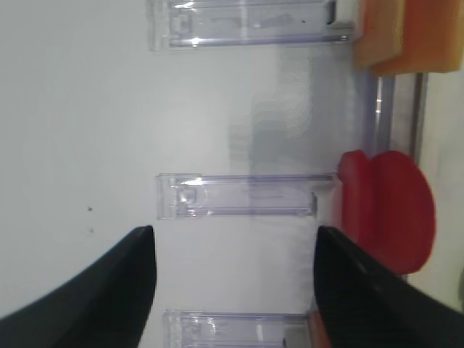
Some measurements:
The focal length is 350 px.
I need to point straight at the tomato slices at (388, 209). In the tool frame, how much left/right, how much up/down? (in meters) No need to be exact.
0.09 m right / 0.04 m down.

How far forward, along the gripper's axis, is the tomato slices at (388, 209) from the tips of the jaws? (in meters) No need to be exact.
0.08 m.

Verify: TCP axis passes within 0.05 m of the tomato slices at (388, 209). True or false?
False.

